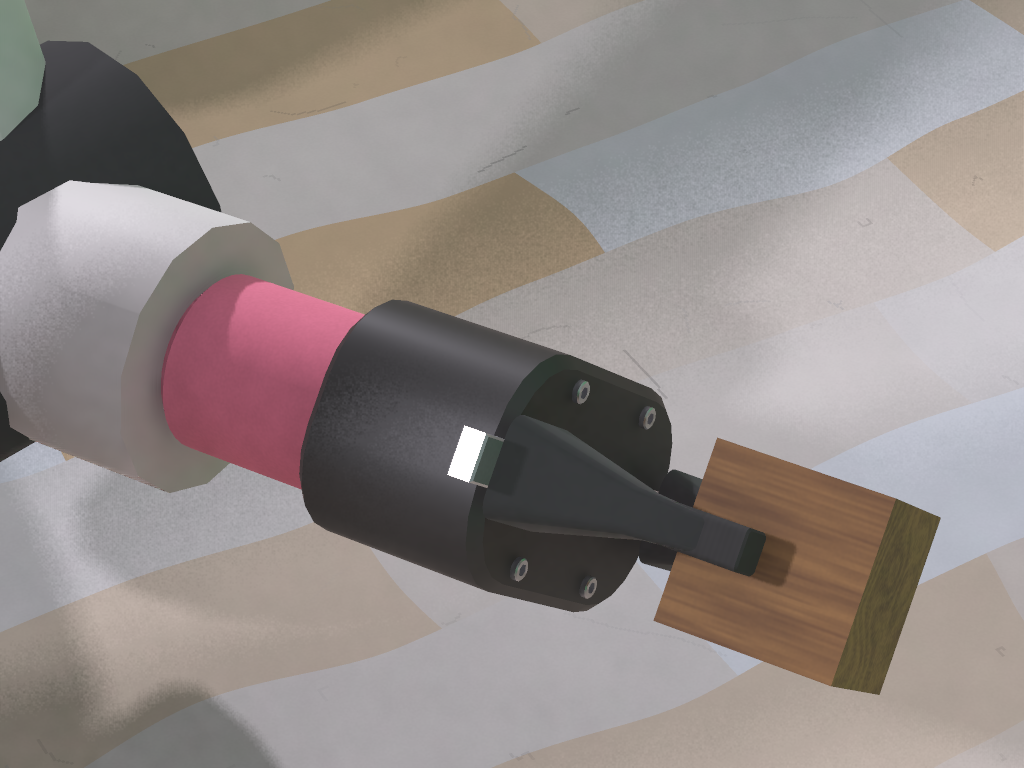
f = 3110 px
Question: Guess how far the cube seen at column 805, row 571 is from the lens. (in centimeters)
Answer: Approx. 61.0 centimeters

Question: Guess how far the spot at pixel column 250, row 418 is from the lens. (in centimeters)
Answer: Approx. 67.3 centimeters

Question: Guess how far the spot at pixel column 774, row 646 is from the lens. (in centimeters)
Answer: Approx. 61.0 centimeters

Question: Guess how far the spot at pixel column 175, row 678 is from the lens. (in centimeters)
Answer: Approx. 76.5 centimeters

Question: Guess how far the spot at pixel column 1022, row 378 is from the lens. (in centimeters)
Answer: Approx. 85.5 centimeters

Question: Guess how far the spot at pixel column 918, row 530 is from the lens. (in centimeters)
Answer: Approx. 62.8 centimeters

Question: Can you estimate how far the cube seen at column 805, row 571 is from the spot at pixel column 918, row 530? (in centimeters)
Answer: Approx. 3.1 centimeters

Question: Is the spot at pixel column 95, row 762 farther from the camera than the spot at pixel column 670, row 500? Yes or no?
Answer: Yes

